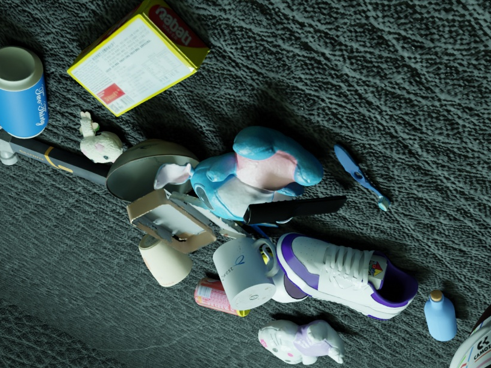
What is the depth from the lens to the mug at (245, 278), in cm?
95.2
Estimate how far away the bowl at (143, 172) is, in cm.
85.7
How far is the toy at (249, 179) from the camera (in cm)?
75.9
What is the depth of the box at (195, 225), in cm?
94.2
